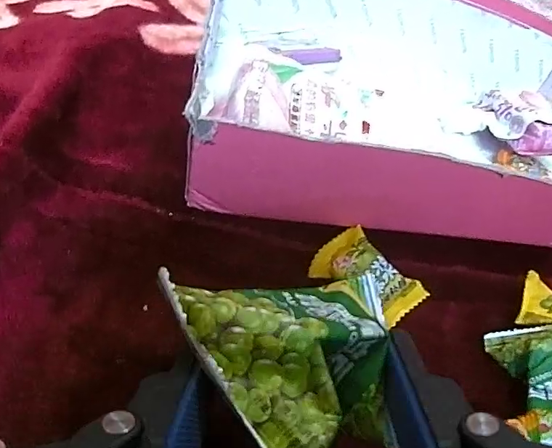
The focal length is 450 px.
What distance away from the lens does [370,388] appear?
102 millimetres

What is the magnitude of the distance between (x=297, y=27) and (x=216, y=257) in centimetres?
18.9

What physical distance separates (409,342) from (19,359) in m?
0.123

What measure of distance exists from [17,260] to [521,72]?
36.9 centimetres

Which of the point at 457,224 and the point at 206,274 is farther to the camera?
the point at 457,224

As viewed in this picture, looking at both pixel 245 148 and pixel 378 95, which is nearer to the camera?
pixel 245 148

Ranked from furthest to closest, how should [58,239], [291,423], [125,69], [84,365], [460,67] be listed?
[460,67], [125,69], [58,239], [84,365], [291,423]

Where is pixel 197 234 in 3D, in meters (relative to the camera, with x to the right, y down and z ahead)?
(-0.033, 0.004, 0.185)

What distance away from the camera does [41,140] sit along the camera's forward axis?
0.589 ft

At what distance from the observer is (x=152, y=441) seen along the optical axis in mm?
74

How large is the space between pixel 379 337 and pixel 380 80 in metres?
0.247

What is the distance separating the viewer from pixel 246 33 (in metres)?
0.291

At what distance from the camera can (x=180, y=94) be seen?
23.8cm

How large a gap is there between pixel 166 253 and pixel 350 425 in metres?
0.102

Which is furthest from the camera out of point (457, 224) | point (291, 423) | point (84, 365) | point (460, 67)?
point (460, 67)

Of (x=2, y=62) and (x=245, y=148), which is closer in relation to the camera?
(x=245, y=148)

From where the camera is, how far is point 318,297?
0.366 ft

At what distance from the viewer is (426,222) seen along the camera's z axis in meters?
0.198

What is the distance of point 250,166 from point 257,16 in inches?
6.42

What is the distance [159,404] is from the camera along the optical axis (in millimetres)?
85

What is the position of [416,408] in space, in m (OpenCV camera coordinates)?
(0.029, 0.038, 0.083)

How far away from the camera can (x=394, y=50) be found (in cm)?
30.5

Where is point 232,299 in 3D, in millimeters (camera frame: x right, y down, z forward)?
(-10, 18, 102)
